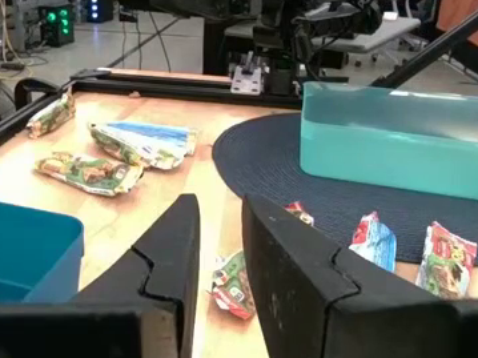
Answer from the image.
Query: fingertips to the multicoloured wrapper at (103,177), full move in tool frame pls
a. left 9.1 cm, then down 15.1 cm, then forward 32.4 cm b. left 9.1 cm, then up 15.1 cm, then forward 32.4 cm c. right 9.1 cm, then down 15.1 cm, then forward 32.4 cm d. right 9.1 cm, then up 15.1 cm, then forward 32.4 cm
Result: a
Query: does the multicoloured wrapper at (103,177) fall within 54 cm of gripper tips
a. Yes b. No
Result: a
